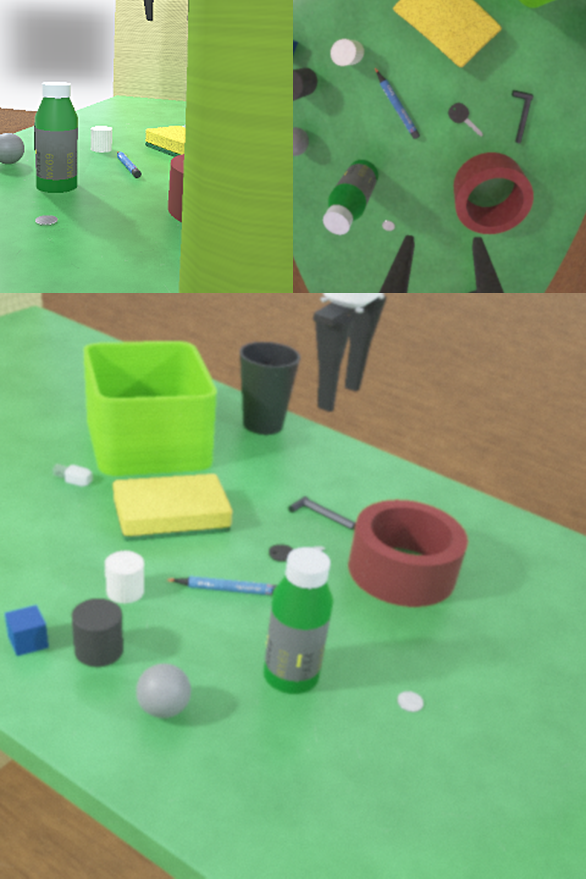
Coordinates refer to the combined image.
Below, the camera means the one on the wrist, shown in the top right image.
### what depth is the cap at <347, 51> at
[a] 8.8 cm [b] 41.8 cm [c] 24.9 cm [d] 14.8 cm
c

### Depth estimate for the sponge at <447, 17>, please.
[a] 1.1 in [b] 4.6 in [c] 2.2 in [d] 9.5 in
d

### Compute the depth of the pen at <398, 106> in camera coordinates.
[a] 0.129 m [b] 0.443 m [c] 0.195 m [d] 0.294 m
d

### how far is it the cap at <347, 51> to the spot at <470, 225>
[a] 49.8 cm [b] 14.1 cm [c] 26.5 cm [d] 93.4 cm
c

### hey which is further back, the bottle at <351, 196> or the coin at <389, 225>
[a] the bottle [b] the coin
b

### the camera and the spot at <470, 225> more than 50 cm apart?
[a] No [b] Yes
a

